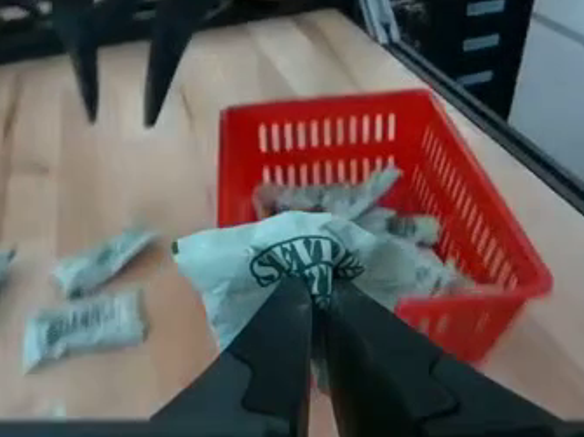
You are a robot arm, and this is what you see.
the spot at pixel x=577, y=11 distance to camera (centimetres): 273
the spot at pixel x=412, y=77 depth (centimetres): 45
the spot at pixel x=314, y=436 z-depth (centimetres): 21
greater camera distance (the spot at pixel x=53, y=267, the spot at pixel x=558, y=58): spot at pixel x=558, y=58
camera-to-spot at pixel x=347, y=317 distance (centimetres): 9
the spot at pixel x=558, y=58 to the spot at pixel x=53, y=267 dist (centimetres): 249
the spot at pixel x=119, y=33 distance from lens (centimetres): 53
